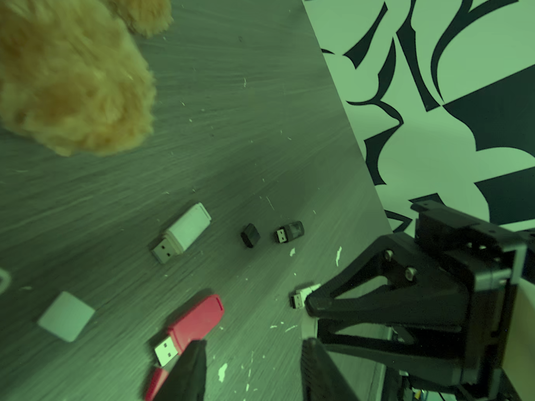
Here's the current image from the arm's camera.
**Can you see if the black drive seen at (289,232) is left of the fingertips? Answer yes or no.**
No

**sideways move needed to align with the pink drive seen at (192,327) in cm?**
3.7 centimeters left

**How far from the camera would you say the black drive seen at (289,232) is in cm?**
28.5 centimeters

